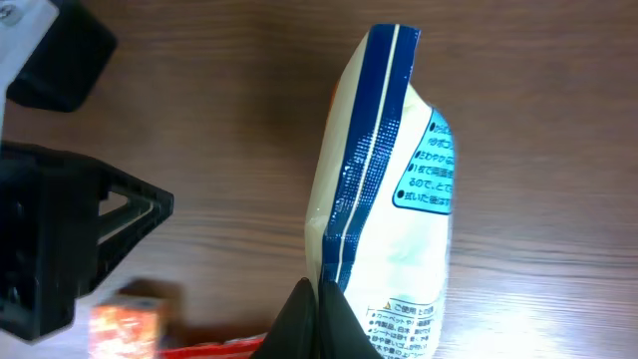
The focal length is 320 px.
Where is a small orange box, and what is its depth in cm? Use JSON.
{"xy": [130, 317], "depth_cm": 27.4}
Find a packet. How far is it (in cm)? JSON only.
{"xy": [380, 207], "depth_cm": 9.6}
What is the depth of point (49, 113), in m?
0.285
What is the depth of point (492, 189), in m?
0.255
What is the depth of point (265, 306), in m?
0.285
